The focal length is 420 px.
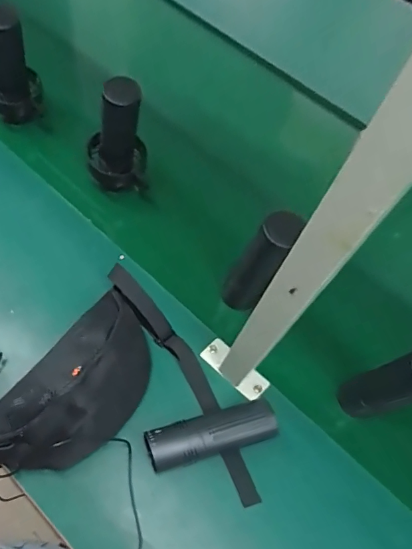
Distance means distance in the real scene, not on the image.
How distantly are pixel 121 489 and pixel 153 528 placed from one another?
0.062m

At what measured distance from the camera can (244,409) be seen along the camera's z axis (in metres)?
0.534

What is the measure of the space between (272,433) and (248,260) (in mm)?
233

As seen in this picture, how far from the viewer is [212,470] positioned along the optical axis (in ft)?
1.706

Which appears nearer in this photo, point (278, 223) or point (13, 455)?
point (13, 455)

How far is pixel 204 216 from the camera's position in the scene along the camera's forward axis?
1056 mm

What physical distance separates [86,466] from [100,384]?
119mm

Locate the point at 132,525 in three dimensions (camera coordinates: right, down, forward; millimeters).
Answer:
(-89, 317, 467)

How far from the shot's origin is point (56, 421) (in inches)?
18.00

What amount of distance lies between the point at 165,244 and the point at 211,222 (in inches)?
4.67

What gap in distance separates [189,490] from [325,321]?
1.181 feet

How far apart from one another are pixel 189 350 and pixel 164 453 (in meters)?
0.160

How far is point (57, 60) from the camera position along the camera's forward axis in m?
0.983

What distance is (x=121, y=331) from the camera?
0.522 m

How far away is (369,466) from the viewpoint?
59.2 centimetres

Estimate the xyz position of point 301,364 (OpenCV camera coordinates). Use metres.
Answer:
(0.143, 0.154, 0.702)

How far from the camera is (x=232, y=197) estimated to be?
1.040 m

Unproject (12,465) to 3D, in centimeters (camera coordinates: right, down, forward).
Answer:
(-24.3, 24.2, 45.6)

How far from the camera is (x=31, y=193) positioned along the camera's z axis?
2.410 feet
